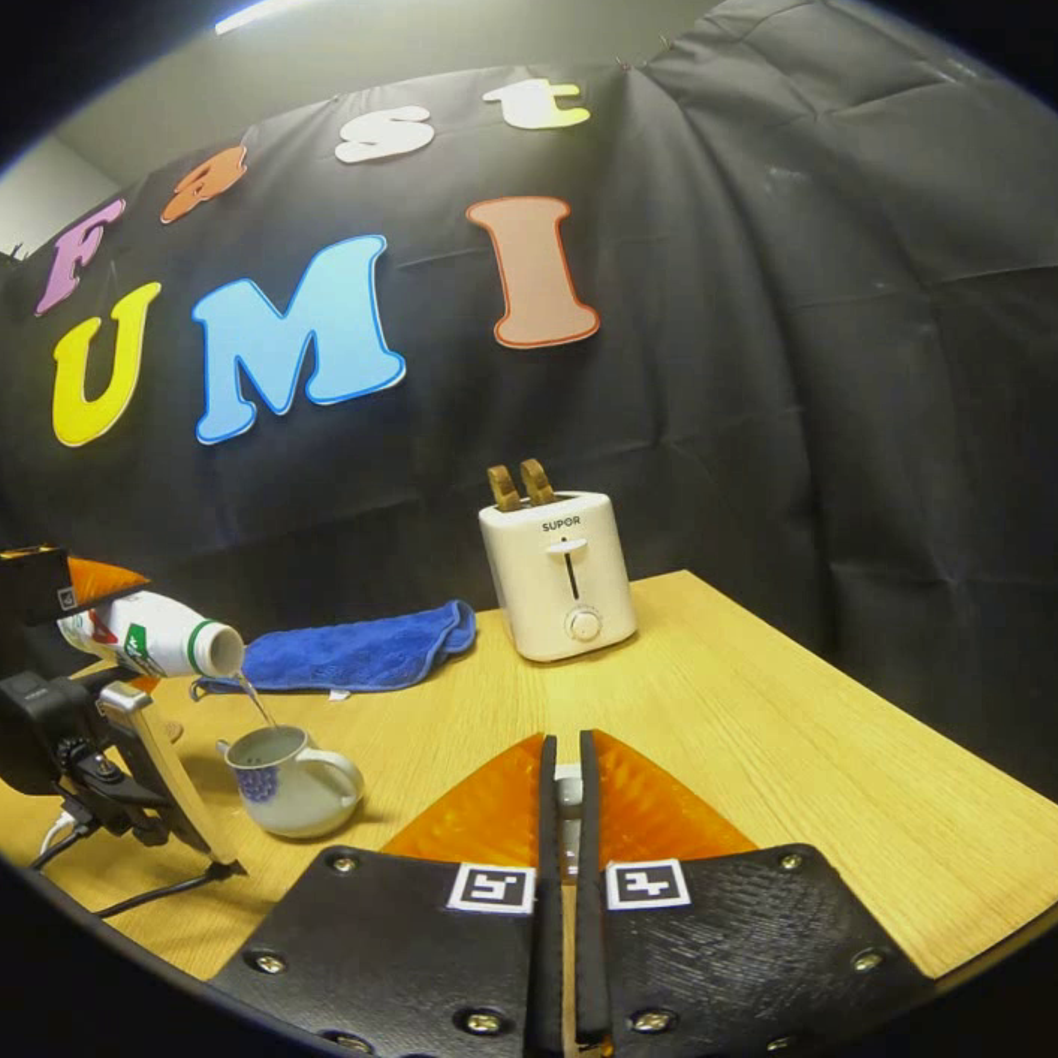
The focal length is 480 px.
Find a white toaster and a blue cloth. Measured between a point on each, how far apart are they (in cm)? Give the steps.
White toaster: pixel (554, 546), depth ~ 43.1 cm
Blue cloth: pixel (374, 656), depth ~ 47.1 cm
Offset in the image plane ~ 23.4 cm
Depth offset = 47.1 - 43.1 = 4.0 cm
Distance = sqrt(offset in the image plane**2 + depth offset**2) = sqrt(23.4**2 + 4.0**2) = 23.7 cm
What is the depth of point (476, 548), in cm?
68.6
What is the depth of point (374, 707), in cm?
40.1
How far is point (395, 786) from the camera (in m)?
0.264
